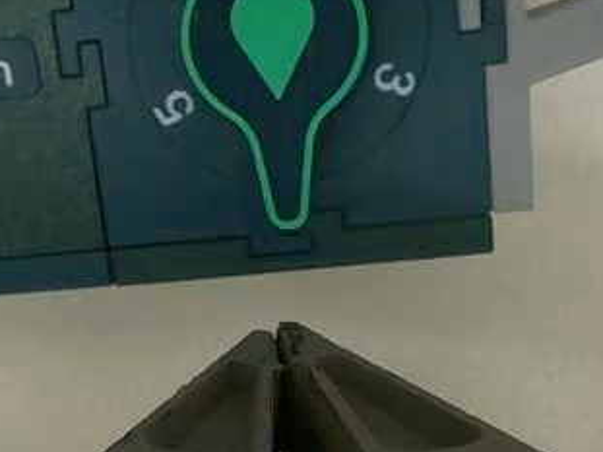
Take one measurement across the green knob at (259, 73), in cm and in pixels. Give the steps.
True size ≈ 3.8 cm
Edge pixels: (180, 44), (340, 103)
Apparent size = √((340 − 180)² + (103 − 44)²) = 171 px
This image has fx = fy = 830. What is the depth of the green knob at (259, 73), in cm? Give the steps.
Depth = focal length × true size ÷ apparent size = 830 × 3.8 ÷ 171 = 18.4 cm
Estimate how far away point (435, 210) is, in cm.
20.9
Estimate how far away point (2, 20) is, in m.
0.209
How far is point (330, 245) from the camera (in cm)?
21.3
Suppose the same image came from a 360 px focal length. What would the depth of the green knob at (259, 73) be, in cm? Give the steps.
Depth = focal length × true size ÷ apparent size = 360 × 3.8 ÷ 171 = 8.0 cm
